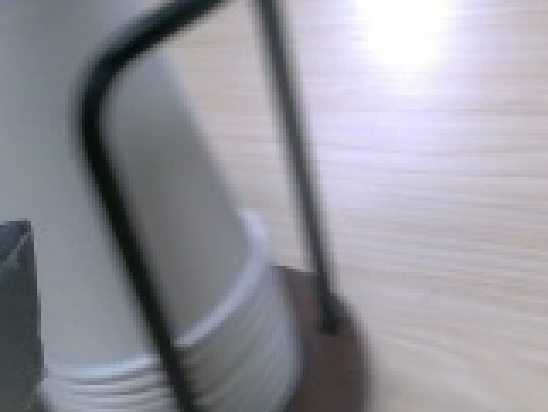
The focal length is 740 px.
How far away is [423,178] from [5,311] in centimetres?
24.6

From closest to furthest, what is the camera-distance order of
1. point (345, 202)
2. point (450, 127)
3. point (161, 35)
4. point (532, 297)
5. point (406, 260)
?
1. point (161, 35)
2. point (532, 297)
3. point (406, 260)
4. point (345, 202)
5. point (450, 127)

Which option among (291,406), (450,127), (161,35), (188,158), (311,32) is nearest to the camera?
(161,35)

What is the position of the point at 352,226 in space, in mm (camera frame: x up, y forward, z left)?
(-8, 296, -31)

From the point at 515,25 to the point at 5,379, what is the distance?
0.381 m

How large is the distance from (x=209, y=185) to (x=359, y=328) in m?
0.079

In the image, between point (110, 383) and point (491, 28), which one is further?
point (491, 28)

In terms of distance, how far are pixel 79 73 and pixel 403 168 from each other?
194 millimetres

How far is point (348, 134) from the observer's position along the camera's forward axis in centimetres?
35.5

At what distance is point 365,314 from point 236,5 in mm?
357

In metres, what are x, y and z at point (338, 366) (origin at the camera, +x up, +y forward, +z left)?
(-0.048, 0.222, -0.019)

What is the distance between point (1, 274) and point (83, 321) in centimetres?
9.3

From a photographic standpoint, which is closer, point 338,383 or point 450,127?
point 338,383

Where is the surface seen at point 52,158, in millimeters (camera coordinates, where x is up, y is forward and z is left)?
(10, 154, 46)

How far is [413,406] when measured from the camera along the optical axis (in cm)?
21.7

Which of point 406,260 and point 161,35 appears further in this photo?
point 406,260

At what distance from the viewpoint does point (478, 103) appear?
35.0 centimetres

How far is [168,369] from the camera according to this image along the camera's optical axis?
0.168 m

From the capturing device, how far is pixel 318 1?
0.517 m

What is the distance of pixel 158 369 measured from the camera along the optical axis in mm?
179

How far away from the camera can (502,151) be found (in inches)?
12.36

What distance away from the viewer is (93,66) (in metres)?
0.136

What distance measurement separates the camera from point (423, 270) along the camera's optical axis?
0.265m
